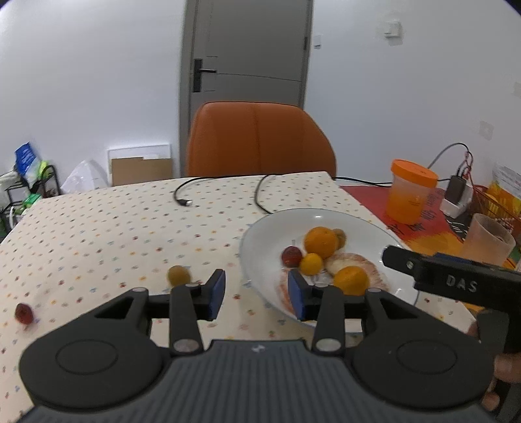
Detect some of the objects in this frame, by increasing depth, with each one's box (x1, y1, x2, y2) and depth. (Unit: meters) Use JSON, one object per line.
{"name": "orange fruit", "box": [333, 266, 370, 295], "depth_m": 0.223}
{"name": "yellow ball", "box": [167, 265, 191, 287], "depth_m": 0.235}
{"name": "orange fruit", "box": [299, 253, 323, 276], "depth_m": 0.261}
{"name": "dark red ball", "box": [281, 246, 303, 267], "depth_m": 0.272}
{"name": "white bowl", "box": [239, 208, 418, 333], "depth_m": 0.279}
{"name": "orange fruit", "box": [304, 226, 339, 259], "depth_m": 0.279}
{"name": "orange plastic jar", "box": [386, 159, 438, 225], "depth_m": 0.370}
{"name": "black power adapter", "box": [444, 175, 467, 205], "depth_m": 0.447}
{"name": "brown leather chair", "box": [186, 102, 336, 177], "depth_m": 0.612}
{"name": "white plastic bag", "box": [61, 160, 108, 194], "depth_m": 1.257}
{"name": "brown cardboard box", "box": [111, 157, 173, 186], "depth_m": 1.471}

